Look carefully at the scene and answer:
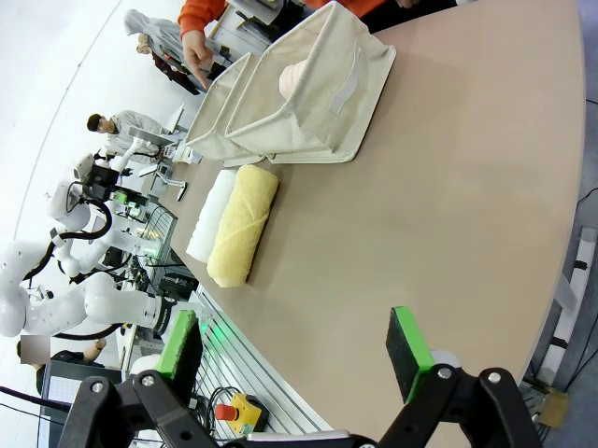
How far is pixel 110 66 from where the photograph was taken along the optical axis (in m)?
3.48

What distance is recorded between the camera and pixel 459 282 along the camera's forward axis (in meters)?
0.29

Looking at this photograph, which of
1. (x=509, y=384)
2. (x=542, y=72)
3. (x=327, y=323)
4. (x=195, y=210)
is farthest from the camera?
(x=195, y=210)

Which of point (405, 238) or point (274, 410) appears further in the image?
point (274, 410)

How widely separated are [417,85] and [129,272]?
106.59 inches

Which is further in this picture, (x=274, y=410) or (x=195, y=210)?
(x=195, y=210)

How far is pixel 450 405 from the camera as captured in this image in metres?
0.10

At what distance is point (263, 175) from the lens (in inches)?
23.62

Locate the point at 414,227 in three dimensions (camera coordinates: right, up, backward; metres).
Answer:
(0.124, 0.003, -0.355)

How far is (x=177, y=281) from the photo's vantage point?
6.674ft

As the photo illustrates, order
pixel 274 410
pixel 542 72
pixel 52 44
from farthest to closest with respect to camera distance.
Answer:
pixel 52 44
pixel 274 410
pixel 542 72

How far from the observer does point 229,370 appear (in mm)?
838

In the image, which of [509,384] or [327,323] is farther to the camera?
[327,323]

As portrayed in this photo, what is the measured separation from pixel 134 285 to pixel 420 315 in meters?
2.49

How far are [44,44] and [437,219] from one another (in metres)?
4.91

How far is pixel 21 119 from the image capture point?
9.961 ft

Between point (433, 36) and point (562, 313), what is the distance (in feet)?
2.83

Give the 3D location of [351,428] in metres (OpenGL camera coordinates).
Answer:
(0.056, -0.214, -0.320)

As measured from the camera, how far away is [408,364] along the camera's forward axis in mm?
116

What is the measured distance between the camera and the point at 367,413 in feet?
1.03

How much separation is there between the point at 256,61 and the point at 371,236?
49.8 cm

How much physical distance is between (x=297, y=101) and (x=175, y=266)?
1.83 metres

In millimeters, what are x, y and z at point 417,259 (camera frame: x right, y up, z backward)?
(122, -30, -339)
